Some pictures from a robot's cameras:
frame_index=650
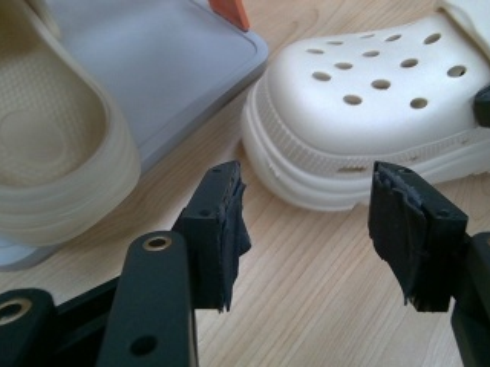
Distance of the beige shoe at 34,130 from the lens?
About 0.179 m

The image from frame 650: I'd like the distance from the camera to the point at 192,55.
About 0.261 m

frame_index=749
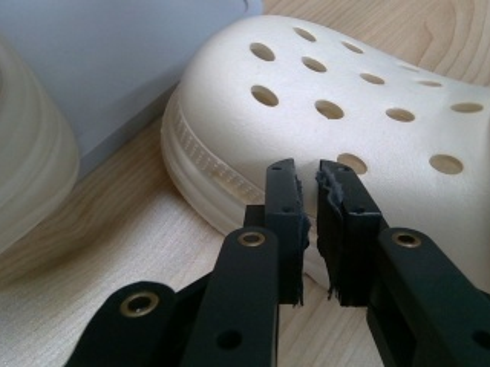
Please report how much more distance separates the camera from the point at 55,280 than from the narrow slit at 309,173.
About 0.035 m

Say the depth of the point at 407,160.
About 0.097 m

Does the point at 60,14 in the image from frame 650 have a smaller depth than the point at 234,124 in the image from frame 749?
No

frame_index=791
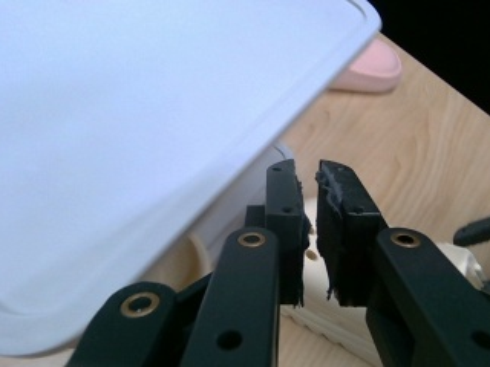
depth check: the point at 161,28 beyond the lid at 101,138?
Yes

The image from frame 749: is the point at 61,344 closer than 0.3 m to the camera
Yes

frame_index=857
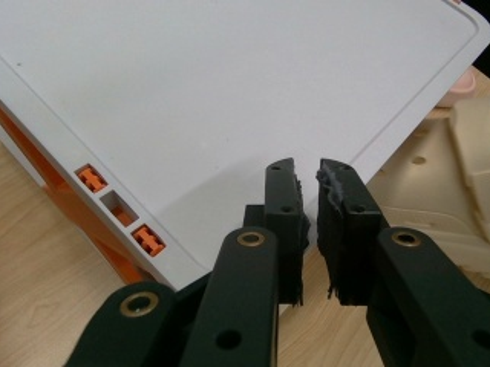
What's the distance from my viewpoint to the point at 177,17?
About 0.148 m

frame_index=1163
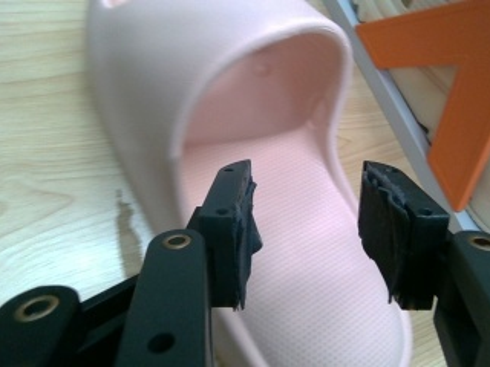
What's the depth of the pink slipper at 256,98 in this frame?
About 0.181 m

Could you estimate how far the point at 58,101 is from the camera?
About 0.173 m

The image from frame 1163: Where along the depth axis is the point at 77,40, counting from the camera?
About 0.188 m

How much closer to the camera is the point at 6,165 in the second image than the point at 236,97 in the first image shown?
0.161 m

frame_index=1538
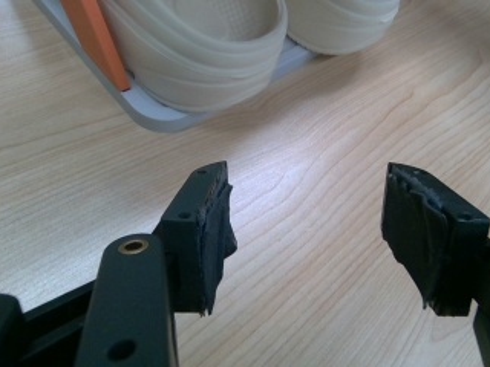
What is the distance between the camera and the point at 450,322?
About 0.190 m

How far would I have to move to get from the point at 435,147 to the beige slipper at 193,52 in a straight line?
About 0.202 m

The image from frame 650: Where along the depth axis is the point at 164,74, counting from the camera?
About 0.250 m

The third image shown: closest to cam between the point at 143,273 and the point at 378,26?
The point at 143,273

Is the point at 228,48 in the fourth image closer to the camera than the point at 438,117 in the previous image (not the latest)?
Yes

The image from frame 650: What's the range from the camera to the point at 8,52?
About 0.189 m

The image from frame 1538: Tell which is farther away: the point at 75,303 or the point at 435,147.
The point at 435,147

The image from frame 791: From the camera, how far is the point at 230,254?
About 0.069 m

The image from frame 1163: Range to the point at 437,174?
About 0.194 m

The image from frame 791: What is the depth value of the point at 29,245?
About 0.102 m

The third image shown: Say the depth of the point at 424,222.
About 0.344 m

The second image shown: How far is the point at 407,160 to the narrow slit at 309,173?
About 0.030 m

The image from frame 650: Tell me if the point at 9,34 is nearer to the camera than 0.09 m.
No

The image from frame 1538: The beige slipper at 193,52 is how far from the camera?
About 0.162 m

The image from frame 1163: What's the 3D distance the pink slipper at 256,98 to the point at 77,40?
About 0.102 m

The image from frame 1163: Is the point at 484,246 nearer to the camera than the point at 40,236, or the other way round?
The point at 484,246

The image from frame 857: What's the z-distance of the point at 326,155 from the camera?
About 0.127 m

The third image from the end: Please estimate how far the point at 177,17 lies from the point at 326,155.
About 0.090 m

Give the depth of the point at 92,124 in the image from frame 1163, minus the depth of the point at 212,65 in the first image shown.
-0.087 m

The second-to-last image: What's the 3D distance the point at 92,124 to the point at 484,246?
About 0.171 m

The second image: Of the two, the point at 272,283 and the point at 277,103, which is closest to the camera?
The point at 272,283

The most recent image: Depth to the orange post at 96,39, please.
About 0.176 m

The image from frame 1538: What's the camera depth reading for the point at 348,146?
About 0.231 m

